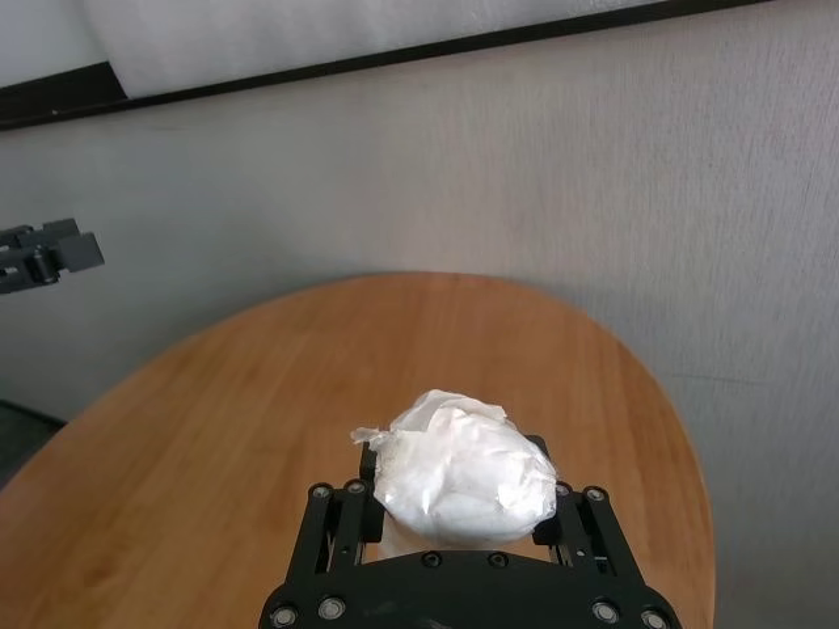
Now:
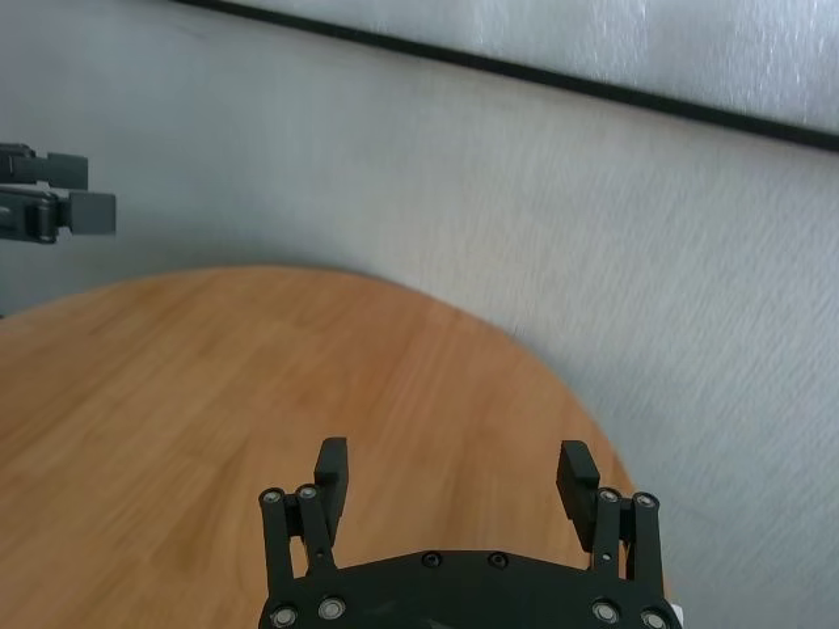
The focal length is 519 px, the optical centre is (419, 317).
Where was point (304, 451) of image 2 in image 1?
[352, 421]
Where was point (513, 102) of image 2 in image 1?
[430, 80]
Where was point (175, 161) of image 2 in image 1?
[187, 239]
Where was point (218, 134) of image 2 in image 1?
[213, 202]
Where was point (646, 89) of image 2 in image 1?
[524, 25]
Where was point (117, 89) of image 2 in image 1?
[123, 197]
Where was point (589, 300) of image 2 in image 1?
[558, 222]
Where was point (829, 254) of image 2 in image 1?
[733, 101]
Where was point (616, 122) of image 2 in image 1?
[516, 62]
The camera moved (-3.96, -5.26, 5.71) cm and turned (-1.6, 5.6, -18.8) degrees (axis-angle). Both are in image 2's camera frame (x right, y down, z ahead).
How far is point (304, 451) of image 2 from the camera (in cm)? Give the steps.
Same point in image 1: (352, 421)
Lens distortion: small
With the camera's turn undone = (352, 421) rotated by (1.6, -5.6, 18.8) degrees = (273, 372)
Disparity in y = 372 - 451 = -79 px
Pixels from centre = 372 - 317 = 55 px
Depth = (focal length · move down - pixels from centre · move ahead) / disparity = (519 · (-5.26) - 55 · 5.71) / (-79) = (-2729.94 - 314.05) / (-79) = -3043.99 / (-79) = 38.5 cm
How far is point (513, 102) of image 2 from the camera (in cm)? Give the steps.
Same point in image 1: (430, 80)
Lens distortion: small
With the camera's turn undone = (430, 80) rotated by (1.6, -5.6, 18.8) degrees = (459, 72)
Disparity in x = 459 - 513 = -54 px
Pixels from centre = 459 - 419 = 40 px
Depth = (focal length · move right - pixels from centre · move ahead) / disparity = (519 · (-3.96) - 40 · 5.71) / (-54) = (-2055.24 - 228.4) / (-54) = -2283.64 / (-54) = 42.3 cm
